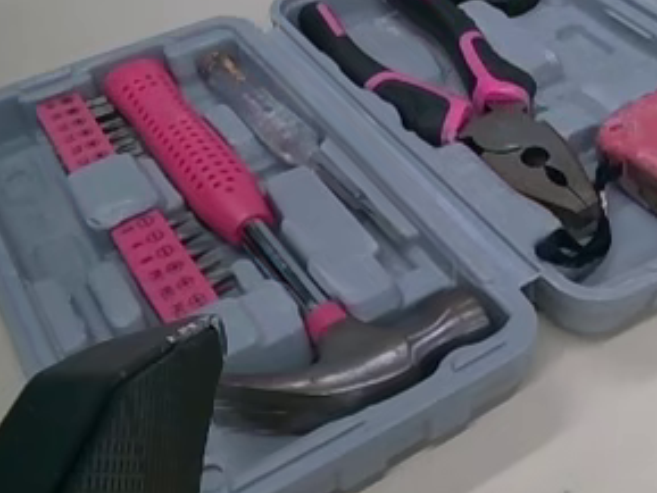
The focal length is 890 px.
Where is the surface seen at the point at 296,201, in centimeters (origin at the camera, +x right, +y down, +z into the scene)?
(-0.9, -1.4, 28.2)

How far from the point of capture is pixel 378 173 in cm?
28.3

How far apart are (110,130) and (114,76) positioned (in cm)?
2.6

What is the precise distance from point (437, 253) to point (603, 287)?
49 mm

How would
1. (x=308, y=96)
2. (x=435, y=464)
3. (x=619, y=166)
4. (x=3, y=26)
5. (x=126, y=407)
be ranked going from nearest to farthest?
(x=126, y=407) < (x=435, y=464) < (x=619, y=166) < (x=308, y=96) < (x=3, y=26)

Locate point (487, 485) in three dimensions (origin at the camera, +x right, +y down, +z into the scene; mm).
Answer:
(39, 59, 218)

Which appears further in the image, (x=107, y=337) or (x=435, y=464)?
(x=107, y=337)

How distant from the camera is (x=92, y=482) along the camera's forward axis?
0.227 feet

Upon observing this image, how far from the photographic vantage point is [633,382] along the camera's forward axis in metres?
0.23

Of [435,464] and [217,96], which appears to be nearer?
[435,464]

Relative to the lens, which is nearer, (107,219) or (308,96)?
(107,219)

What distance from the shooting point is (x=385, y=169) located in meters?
0.28

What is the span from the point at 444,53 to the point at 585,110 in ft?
0.21

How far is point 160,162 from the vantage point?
1.001ft

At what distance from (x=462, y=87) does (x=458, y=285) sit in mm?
96

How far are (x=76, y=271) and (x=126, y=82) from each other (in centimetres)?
8.9

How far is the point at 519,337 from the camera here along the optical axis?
22.9 centimetres

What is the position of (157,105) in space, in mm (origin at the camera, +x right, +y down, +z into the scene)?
(-58, -49, 323)

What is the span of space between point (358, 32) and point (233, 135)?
0.258ft

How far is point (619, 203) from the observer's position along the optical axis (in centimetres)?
27.9

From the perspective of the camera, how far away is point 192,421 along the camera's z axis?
91 millimetres

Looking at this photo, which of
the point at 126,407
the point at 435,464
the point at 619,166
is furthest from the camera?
the point at 619,166

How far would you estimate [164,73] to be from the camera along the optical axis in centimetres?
34.2
